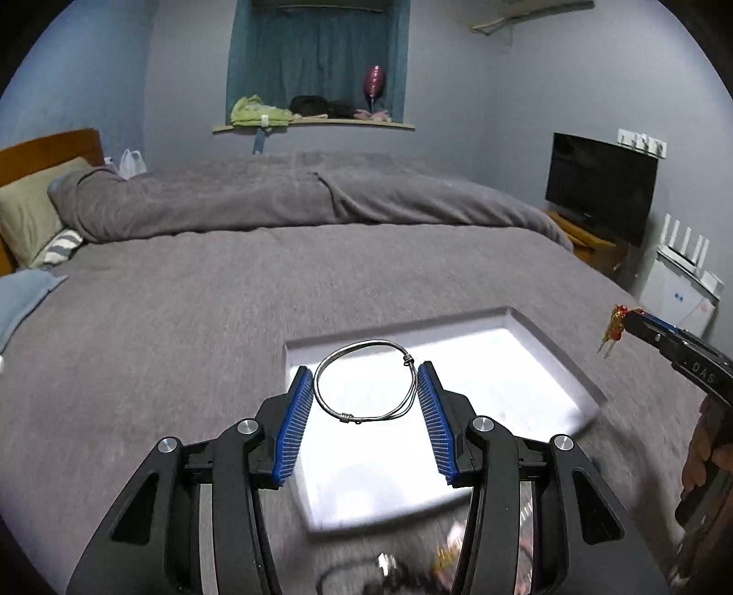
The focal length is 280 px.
the spot at pixel [194, 146] z-depth: 1.67 meters
camera-to-spot at pixel [429, 370] distance: 0.11 meters
closer: the spot at pixel [208, 418] or the spot at pixel [426, 101]: the spot at pixel [208, 418]
camera-to-spot at pixel [307, 90] distance: 2.09 meters
depth reading for the spot at pixel [365, 148]: 2.04 meters
3D dist the spot at pixel [429, 370] to the spot at pixel [307, 90]: 2.90 meters
